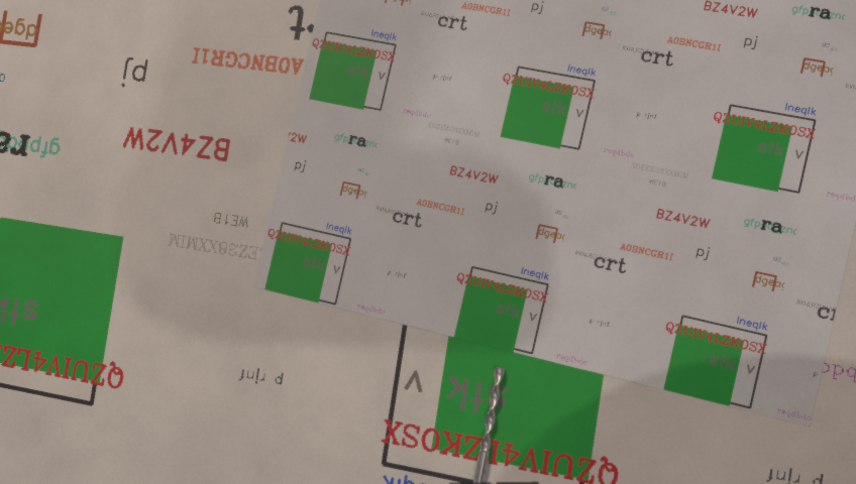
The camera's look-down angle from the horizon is 79 degrees.
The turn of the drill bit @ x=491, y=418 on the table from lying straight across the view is 79 degrees.
